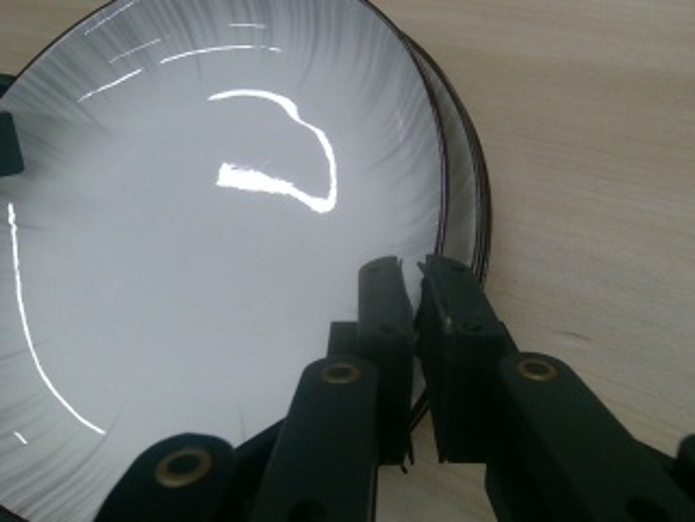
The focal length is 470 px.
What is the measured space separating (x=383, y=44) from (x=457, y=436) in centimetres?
12.1

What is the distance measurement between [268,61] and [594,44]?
121 millimetres

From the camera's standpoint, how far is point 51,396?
0.614ft

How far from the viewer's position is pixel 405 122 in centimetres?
15.1

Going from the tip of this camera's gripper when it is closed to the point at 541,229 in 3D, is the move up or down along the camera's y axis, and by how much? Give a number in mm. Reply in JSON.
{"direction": "up", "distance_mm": 19}

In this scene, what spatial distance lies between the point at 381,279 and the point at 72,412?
0.152m

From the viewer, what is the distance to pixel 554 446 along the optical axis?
0.175ft

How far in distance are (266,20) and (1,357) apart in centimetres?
16.7

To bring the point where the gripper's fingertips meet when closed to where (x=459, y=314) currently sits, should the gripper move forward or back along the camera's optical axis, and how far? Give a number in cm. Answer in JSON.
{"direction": "back", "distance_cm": 3.1}

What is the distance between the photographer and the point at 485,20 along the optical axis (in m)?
0.186

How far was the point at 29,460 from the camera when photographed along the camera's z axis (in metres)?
0.169

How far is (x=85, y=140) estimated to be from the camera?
204mm

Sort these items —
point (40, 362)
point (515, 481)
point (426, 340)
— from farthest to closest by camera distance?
point (40, 362) > point (426, 340) > point (515, 481)

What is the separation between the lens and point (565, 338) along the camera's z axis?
0.141m

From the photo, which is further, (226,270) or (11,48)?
(11,48)

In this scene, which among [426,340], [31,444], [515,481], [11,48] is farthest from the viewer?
[11,48]

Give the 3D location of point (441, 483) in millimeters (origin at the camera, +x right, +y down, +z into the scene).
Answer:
(29, 67, 140)

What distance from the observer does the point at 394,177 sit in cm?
15.7

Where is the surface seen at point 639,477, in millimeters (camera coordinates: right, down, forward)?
(31, 23, 48)

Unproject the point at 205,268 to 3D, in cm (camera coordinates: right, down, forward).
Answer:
(-5.5, 0.3, 18.5)

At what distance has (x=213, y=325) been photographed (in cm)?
17.8

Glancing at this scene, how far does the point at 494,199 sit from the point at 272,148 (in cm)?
8.7

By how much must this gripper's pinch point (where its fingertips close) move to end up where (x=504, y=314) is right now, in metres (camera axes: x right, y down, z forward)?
(0.037, 0.008, 0.037)

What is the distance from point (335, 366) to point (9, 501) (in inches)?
5.79

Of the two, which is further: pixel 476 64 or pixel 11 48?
pixel 11 48

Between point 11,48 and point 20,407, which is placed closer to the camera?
point 20,407

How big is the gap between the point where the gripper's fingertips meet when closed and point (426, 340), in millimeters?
22
